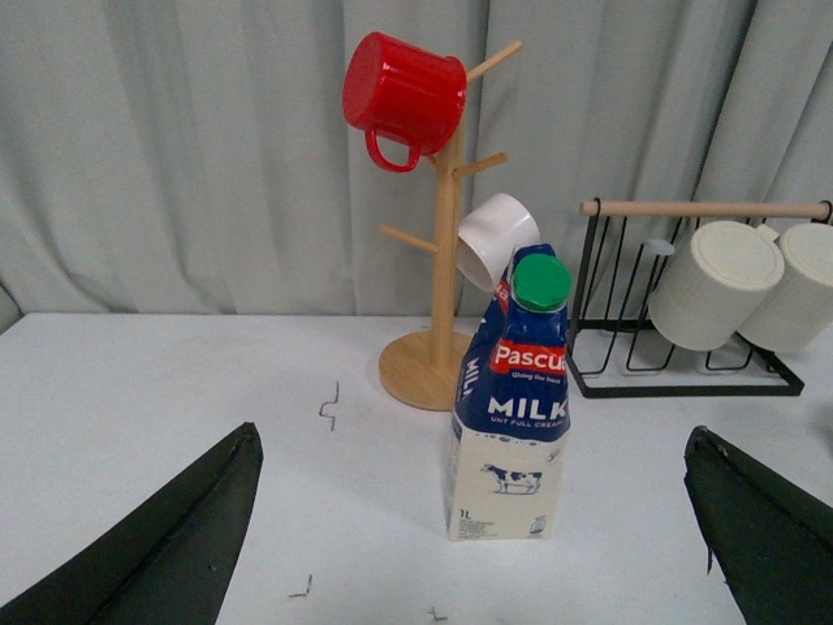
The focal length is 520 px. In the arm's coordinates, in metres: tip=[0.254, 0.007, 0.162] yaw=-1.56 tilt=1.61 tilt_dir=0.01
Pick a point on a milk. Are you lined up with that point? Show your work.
Milk: at (510, 417)
Spot straight below the gripper: below the image
Gap right in the image ≈ 0.051 m
Gap up in the image ≈ 0.157 m
Image right, in the arm's axes = (cos(yaw), sin(yaw)) = (cos(-1.56), sin(-1.56)) = (0.011, -1.000)
Image up, in the arm's axes = (-sin(yaw), cos(yaw)) = (1.000, 0.011)
Move = gap right × image right + gap up × image up = 0.051 × (0.011, -1.000) + 0.157 × (1.000, 0.011) = (0.158, -0.049) m
Target = tip + move = (0.254, 0.007) + (0.158, -0.049) = (0.412, -0.042) m
Distance to move = √(0.158² + (-0.049)²) = 0.165 m
Lined up (within 0.02 m)? 0.165 ≥ 0.02, so no
